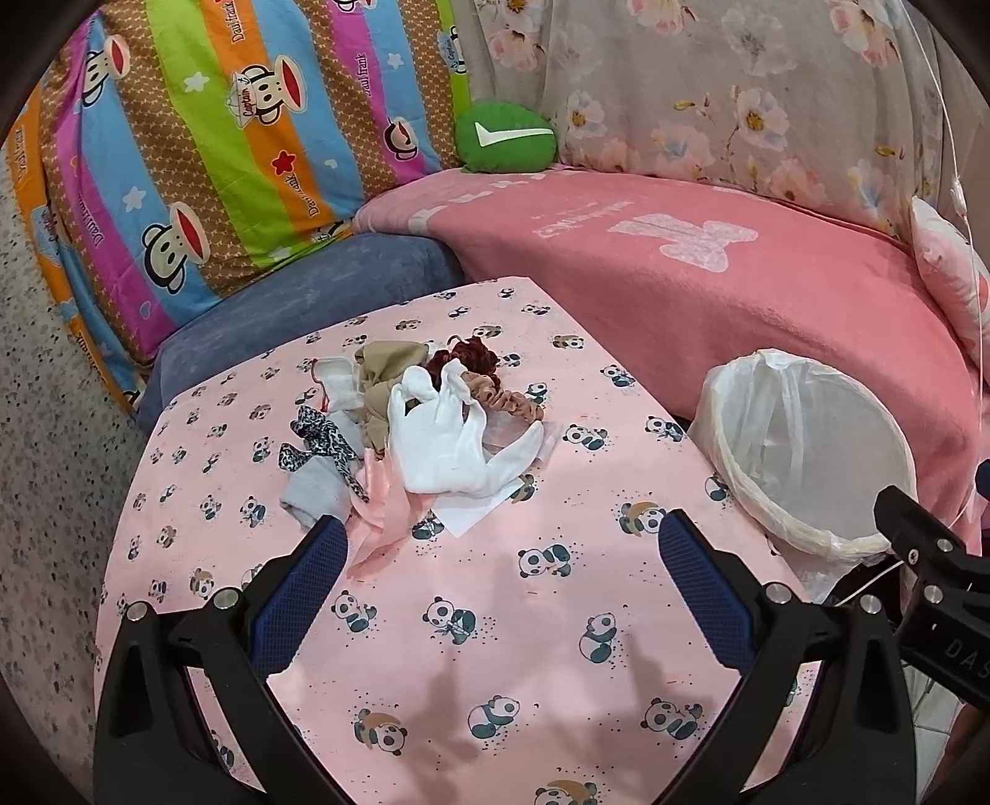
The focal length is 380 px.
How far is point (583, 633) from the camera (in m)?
0.198
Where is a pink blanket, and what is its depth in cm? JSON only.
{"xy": [685, 278], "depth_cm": 44.4}
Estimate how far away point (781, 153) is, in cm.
61.4
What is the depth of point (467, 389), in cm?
27.9
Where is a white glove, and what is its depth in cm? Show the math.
Position in the image: (434, 448)
Edge pixels: (391, 393), (508, 482)
Size in the image = sqrt((508 - 391)^2 + (482 - 393)^2) = 147 px
Physical size: about 11.1 cm
Depth = focal length * physical size / size in the image = 380 * 11.1 / 147 = 28.7 cm
